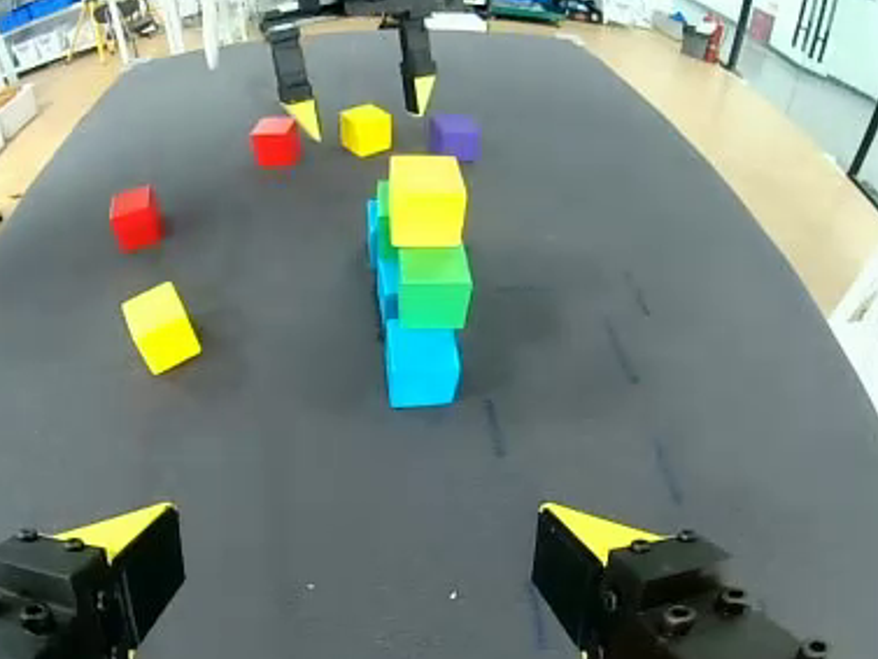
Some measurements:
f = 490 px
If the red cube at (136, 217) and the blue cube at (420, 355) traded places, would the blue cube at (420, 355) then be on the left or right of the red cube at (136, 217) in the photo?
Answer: Left.
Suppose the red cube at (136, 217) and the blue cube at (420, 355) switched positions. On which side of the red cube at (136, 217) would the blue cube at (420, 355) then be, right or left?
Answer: Left.
